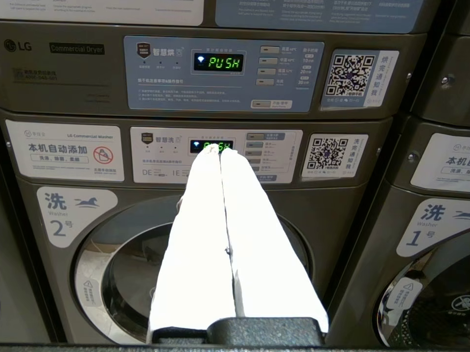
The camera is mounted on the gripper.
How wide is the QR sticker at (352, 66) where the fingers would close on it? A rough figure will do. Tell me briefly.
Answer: Width-wise, the QR sticker at (352, 66) comes in at 0.06 m.
